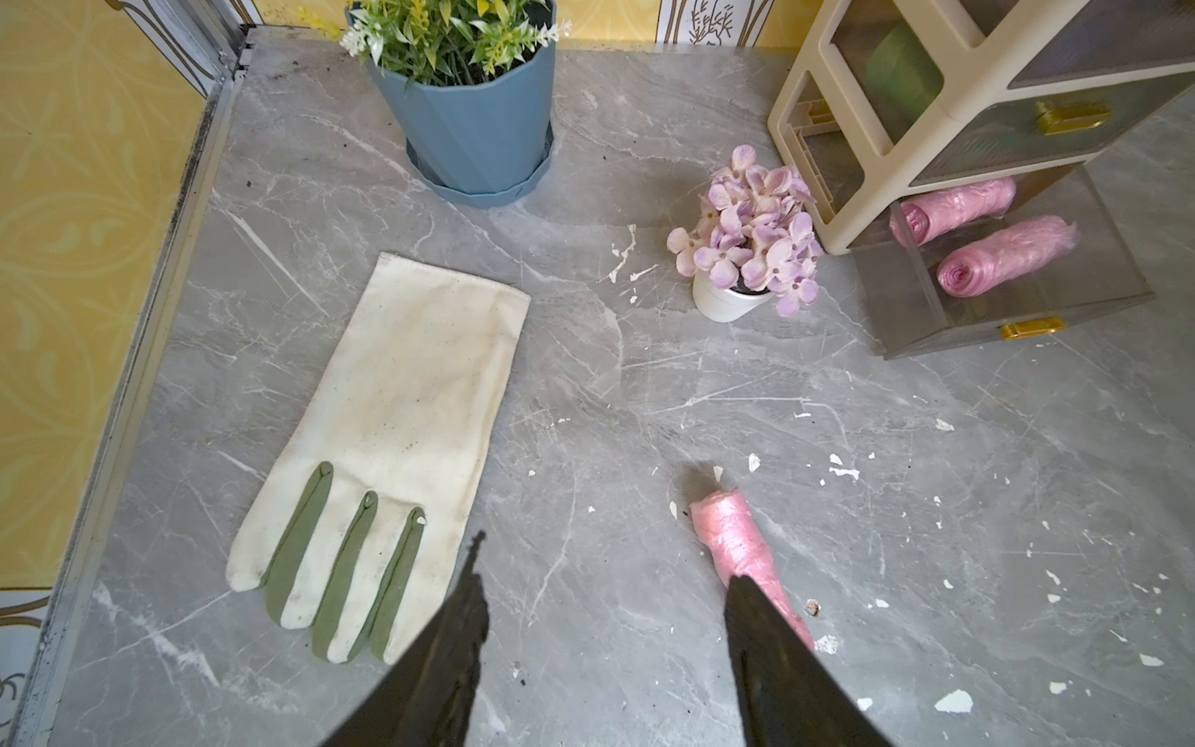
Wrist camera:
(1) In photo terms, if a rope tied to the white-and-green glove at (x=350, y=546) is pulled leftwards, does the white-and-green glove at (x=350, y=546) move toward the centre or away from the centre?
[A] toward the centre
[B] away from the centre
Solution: B
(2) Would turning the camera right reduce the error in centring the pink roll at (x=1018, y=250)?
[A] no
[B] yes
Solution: B
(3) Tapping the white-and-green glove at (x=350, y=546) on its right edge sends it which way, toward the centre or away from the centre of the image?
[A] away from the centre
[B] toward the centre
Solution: A
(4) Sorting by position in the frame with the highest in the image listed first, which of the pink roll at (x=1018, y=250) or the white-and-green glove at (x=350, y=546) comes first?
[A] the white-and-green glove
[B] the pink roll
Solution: B
